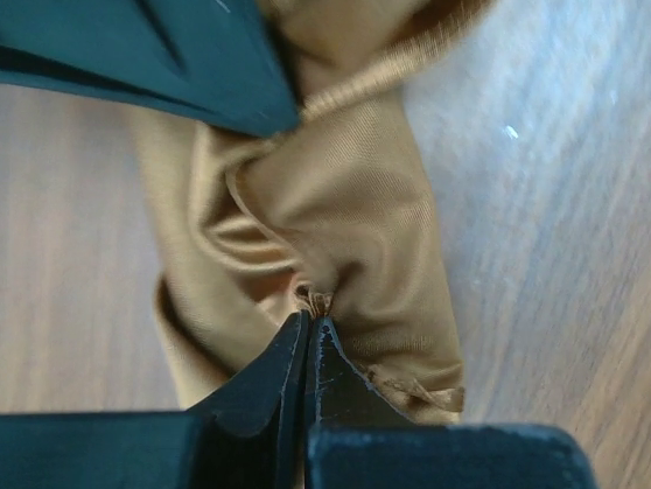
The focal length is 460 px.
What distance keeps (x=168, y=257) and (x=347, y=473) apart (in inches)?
5.56

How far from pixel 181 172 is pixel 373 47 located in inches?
2.90

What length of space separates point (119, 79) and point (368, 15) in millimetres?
71

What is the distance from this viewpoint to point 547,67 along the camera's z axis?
0.442 feet

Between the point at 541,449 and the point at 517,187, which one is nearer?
the point at 541,449

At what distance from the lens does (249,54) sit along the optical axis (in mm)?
114

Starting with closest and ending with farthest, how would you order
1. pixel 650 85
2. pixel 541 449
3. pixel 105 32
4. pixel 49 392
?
pixel 541 449, pixel 105 32, pixel 650 85, pixel 49 392

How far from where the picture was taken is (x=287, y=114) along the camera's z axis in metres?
0.13

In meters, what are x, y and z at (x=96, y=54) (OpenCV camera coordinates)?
(-0.051, -0.042, 0.102)

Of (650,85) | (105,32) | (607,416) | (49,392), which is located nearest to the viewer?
(105,32)

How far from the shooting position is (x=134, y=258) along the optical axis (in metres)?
0.17

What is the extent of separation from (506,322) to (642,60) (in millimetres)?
90

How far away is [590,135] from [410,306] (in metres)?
0.08

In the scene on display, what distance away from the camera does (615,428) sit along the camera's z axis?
157 millimetres

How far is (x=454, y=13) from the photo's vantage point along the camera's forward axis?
0.435ft

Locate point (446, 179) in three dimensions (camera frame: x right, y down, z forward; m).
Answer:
(0.039, -0.021, 0.147)

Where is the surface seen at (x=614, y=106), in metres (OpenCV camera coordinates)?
(0.087, -0.041, 0.134)

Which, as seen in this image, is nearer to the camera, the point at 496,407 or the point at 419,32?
the point at 419,32

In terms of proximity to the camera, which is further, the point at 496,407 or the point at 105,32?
the point at 496,407

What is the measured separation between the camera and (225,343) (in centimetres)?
16.4

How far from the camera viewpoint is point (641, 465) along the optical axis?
0.16 metres

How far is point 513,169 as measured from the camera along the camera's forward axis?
0.14m

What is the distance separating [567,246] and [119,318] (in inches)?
6.62
